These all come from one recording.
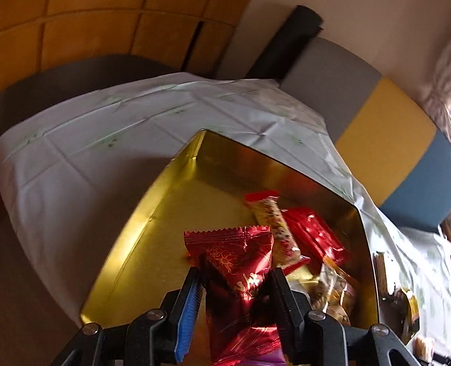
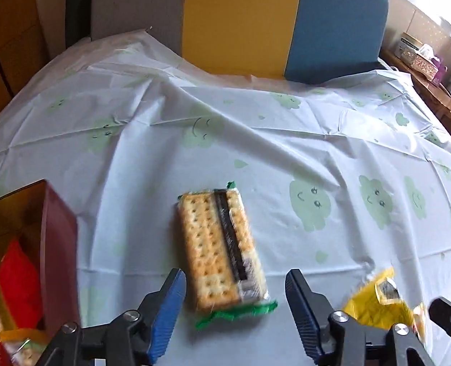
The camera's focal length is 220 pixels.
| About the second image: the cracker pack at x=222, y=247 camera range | 15 cm |
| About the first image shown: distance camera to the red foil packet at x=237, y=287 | 9 cm |
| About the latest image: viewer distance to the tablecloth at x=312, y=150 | 24 cm |
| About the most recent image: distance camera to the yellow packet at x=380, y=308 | 12 cm |
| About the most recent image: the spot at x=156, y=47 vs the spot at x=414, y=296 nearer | the spot at x=414, y=296 |
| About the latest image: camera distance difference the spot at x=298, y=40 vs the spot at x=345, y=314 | 57 cm |
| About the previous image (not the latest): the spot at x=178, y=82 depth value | 53 cm |
